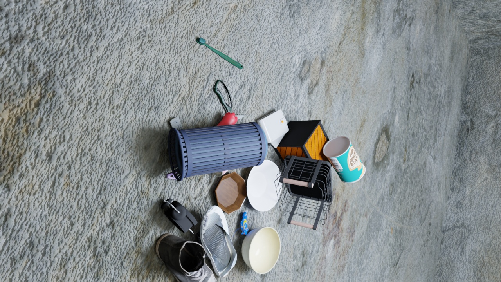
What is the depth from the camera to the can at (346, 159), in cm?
127.5
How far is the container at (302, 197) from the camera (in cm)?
123.6
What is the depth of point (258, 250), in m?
1.15
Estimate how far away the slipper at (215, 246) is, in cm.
107.3
